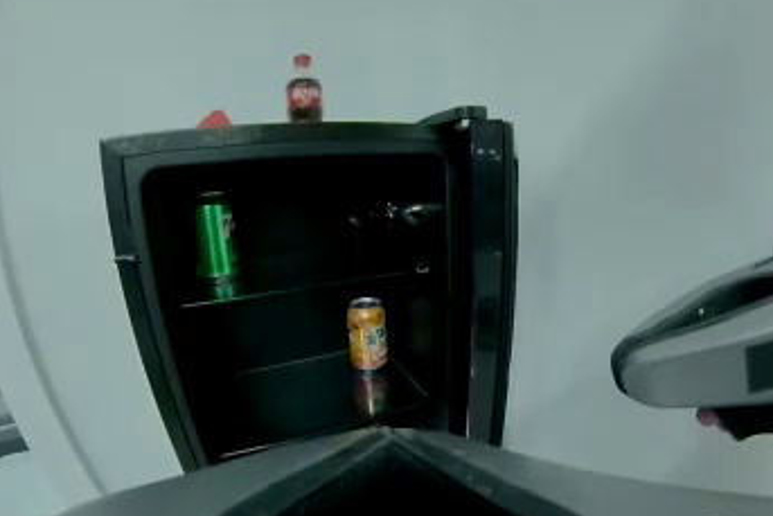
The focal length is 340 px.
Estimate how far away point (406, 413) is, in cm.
48.3
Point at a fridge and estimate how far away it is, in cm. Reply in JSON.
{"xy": [400, 215], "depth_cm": 41.0}
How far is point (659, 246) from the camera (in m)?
0.467
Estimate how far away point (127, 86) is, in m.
0.428
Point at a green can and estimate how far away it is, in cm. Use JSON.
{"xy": [212, 215], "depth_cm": 39.7}
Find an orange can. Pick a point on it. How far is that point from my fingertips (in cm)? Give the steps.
Where the fingertips would meet: at (405, 426), depth: about 11.0 cm
Orange can: at (363, 314), depth: about 52.9 cm
Forward = object depth - fingertip depth = 52.9 - 11.0 = 41.9 cm
Right of the fingertips: about -3.6 cm
Down from the fingertips: about 1.6 cm
Total distance = sqrt(forward^2 + right^2 + down^2) = sqrt(41.9^2 + (-3.6)^2 + 1.6^2) = 42.1 cm
